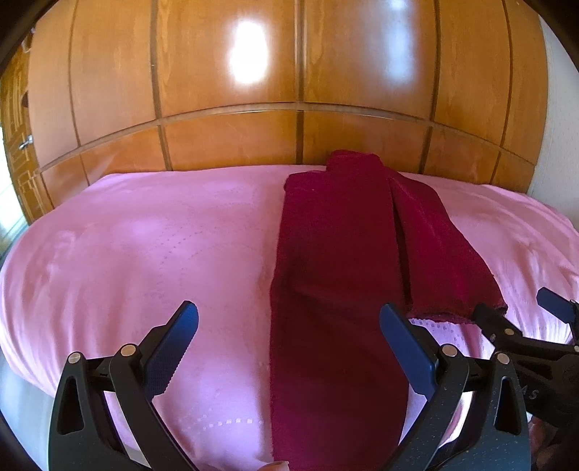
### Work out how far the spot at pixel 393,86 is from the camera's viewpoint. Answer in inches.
18.6 in.

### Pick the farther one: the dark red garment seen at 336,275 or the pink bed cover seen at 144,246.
The pink bed cover.

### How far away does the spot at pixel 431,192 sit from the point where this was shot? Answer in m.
0.382 m.

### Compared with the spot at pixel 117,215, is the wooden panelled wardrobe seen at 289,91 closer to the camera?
No.

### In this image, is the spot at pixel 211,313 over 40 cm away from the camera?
No.

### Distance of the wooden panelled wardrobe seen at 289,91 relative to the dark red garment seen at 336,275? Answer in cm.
52.0 cm.

